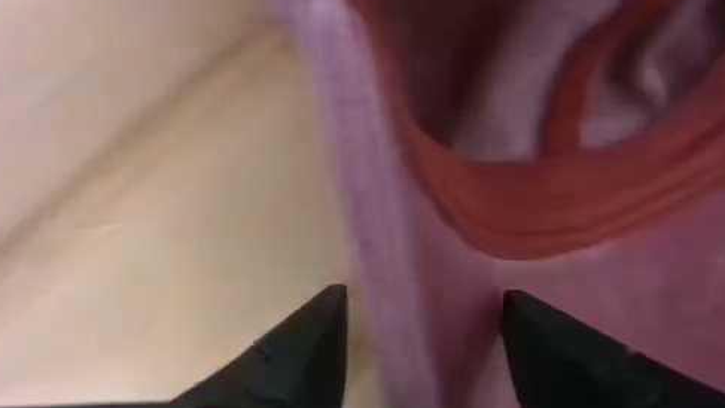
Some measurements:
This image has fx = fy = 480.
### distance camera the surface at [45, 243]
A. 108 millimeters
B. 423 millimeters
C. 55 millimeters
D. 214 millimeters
A. 108 millimeters

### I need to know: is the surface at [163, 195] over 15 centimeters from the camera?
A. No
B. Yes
A. No

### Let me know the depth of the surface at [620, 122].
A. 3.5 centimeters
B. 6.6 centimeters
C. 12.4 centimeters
C. 12.4 centimeters

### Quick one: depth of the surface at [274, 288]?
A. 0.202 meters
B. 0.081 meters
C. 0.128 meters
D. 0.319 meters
C. 0.128 meters

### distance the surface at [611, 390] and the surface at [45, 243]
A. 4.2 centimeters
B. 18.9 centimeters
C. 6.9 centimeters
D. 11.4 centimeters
D. 11.4 centimeters

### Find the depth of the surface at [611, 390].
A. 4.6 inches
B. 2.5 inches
B. 2.5 inches

